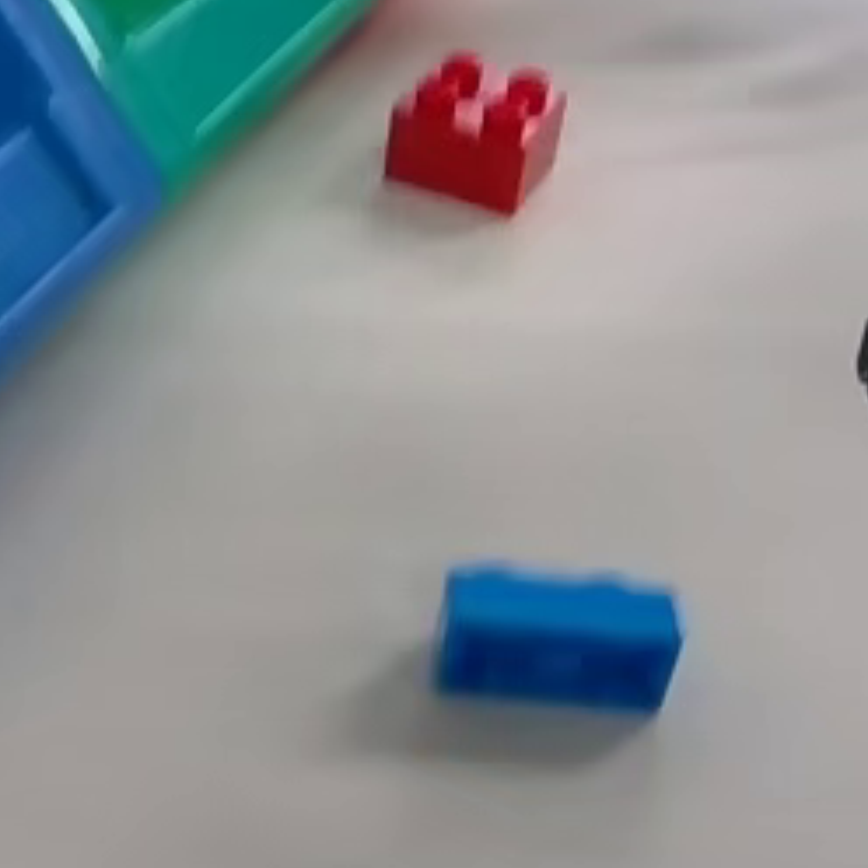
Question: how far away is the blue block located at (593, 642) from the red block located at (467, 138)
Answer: about 14 centimetres

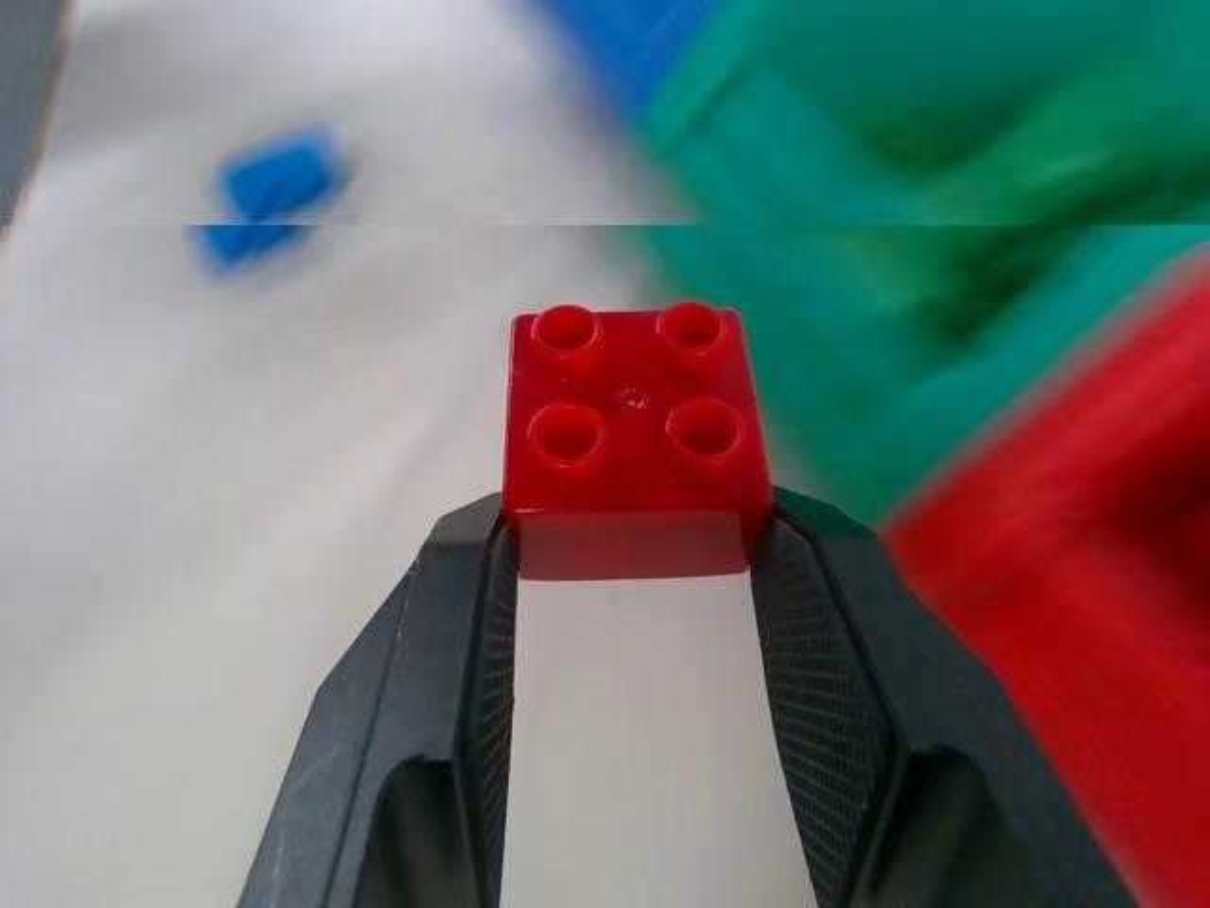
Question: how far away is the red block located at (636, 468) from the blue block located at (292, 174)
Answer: about 21 centimetres

